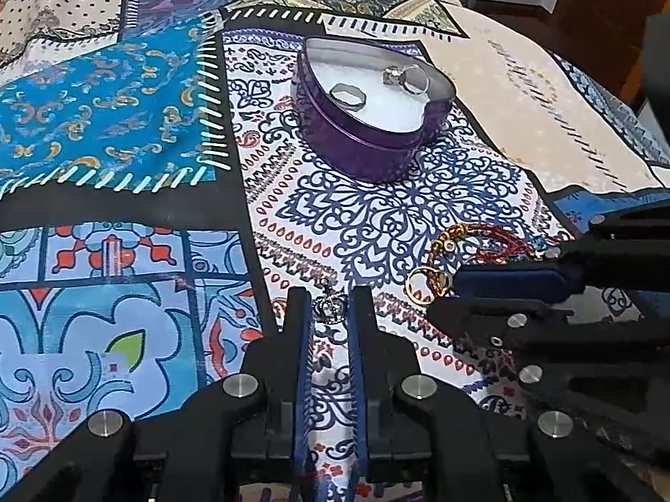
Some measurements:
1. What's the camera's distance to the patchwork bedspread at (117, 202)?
20 cm
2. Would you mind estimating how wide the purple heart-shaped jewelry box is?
9 cm
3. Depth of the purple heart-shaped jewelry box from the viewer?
22 cm
